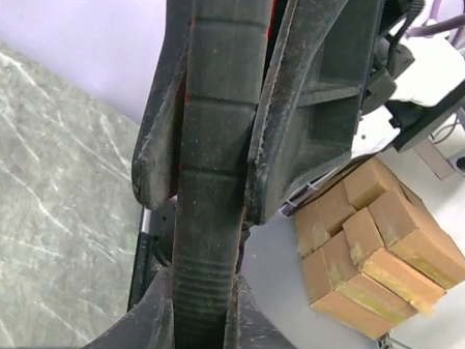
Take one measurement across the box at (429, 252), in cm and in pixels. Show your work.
Physical size ≈ 18.3 cm
Opposite edges: (376, 199), (459, 282)
Size in pixels = √((459 − 376)² + (282 − 199)²) = 117 px
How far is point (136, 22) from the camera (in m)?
0.582
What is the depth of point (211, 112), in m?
0.090
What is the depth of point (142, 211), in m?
0.539
